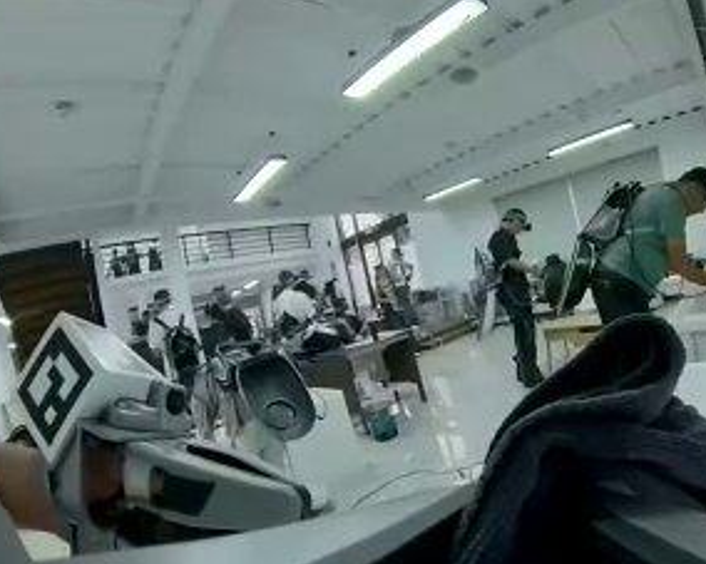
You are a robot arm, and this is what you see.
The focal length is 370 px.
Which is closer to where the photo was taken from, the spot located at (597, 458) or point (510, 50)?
the spot located at (597, 458)
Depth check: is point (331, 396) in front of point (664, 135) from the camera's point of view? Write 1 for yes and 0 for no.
1
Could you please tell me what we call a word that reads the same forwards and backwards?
A palindrome.
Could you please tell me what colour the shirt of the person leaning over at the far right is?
The shirt is green.
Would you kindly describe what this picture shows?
It shows a bright indoor room with several people standing or working around tables, some wearing backpacks, with a gripper device and a bunched dark cloth in the foreground.
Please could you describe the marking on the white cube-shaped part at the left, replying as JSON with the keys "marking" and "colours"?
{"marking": "square, blocky fiducial-style pattern", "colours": ["black", "white"]}
